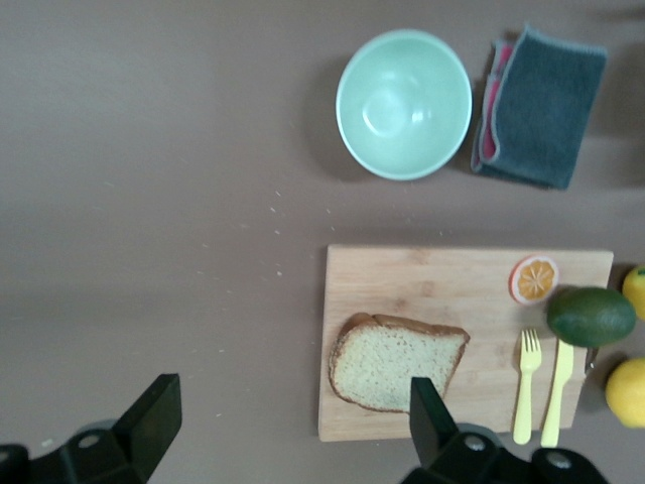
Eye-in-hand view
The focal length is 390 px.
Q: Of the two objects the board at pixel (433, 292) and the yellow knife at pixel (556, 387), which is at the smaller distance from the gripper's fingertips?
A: board
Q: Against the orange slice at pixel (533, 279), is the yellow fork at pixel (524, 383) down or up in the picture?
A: down
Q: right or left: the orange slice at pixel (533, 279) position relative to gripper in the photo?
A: right
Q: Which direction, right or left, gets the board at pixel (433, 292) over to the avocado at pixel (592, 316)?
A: right
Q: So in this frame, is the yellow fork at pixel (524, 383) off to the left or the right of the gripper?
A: right
